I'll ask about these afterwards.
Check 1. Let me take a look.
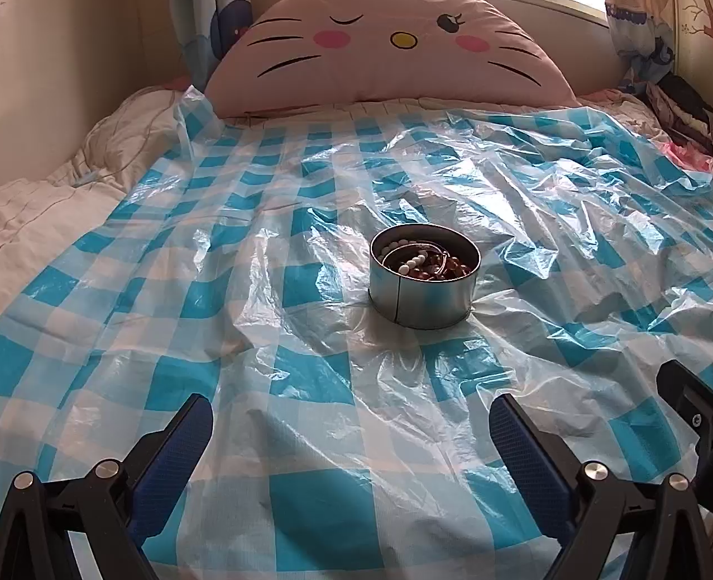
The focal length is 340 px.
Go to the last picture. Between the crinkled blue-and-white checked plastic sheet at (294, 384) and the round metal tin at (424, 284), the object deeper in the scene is the round metal tin.
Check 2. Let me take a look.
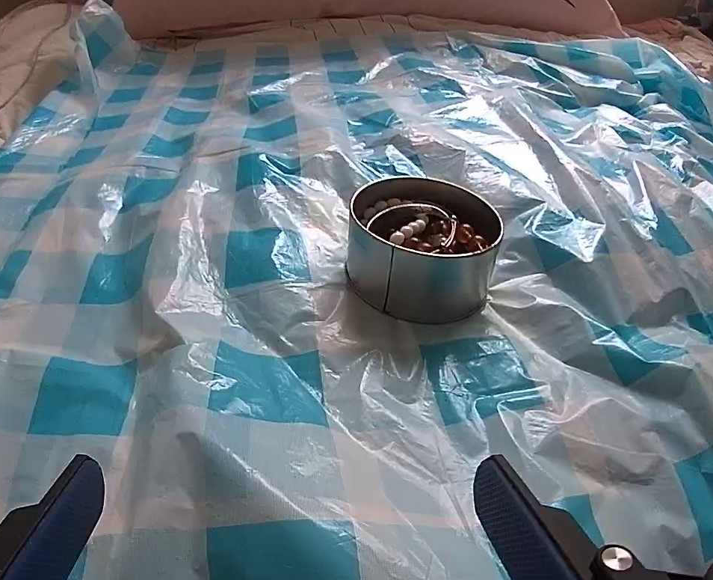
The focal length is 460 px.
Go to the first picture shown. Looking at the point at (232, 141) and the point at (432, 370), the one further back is the point at (232, 141).
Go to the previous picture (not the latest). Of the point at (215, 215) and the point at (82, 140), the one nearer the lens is the point at (215, 215).
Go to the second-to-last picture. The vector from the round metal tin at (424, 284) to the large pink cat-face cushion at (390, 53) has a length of 82.3 cm.
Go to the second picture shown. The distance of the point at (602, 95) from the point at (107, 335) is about 73.4 cm.
